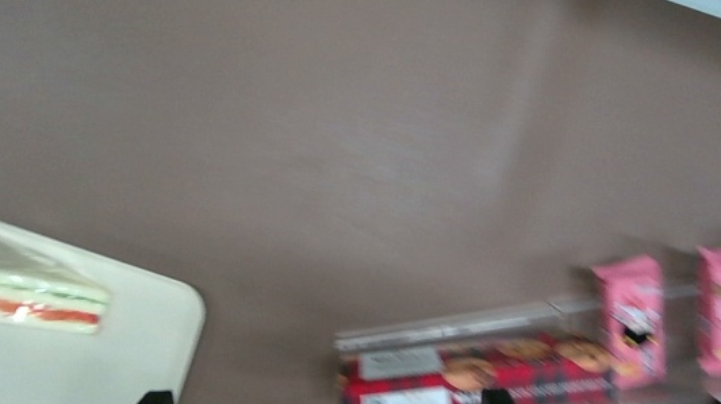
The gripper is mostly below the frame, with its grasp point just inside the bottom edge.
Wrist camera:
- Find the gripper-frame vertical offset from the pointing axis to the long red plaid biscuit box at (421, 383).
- 126 mm down
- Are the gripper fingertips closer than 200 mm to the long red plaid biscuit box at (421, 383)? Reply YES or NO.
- NO
